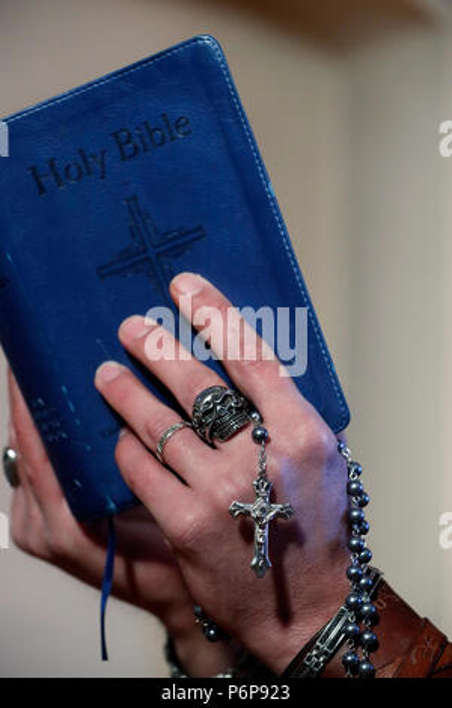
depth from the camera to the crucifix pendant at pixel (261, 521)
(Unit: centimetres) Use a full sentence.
The estimated depth of the crucifix pendant at pixel (261, 521) from the camera is 49 centimetres.

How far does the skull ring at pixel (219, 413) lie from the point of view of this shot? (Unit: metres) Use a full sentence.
The camera sees the skull ring at pixel (219, 413) at a depth of 0.51 metres.

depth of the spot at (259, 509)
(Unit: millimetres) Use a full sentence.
The distance from the camera to the spot at (259, 509) is 494 millimetres.

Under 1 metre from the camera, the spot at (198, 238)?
yes

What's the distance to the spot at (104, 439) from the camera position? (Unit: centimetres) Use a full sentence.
The camera sees the spot at (104, 439) at a depth of 56 centimetres.

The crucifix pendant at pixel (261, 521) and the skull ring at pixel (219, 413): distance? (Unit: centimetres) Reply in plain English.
Straight-line distance, the crucifix pendant at pixel (261, 521) to the skull ring at pixel (219, 413): 5 centimetres.

